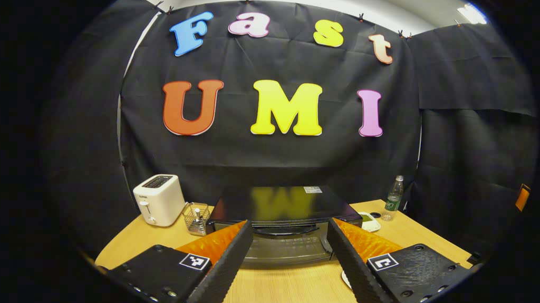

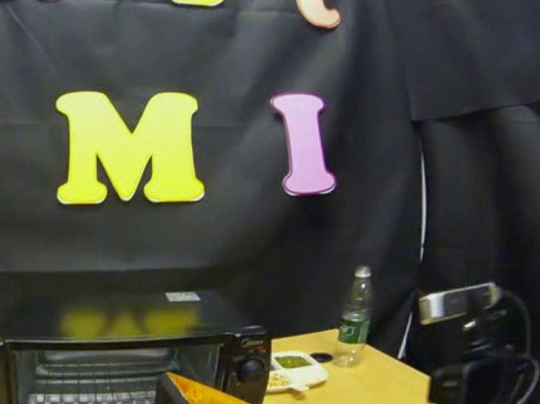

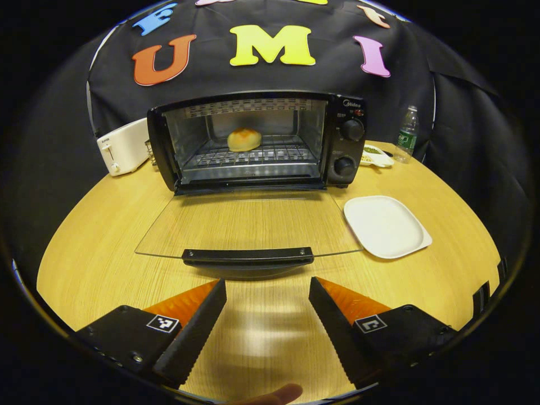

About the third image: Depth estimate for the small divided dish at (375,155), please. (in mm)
415 mm
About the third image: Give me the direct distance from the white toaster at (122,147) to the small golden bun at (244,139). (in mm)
361 mm
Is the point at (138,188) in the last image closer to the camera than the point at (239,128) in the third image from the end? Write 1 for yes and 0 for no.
1
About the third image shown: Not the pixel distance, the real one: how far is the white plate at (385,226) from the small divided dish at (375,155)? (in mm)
281 mm
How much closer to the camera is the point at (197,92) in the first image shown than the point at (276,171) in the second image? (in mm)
343 mm
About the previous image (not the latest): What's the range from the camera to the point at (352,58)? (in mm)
1141 mm
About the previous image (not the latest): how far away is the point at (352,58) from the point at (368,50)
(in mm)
98 mm
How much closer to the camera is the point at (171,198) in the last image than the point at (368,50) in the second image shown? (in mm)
866 mm
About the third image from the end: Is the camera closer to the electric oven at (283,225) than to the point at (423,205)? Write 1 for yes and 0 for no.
1
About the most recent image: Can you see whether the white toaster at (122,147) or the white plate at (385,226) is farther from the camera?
the white toaster
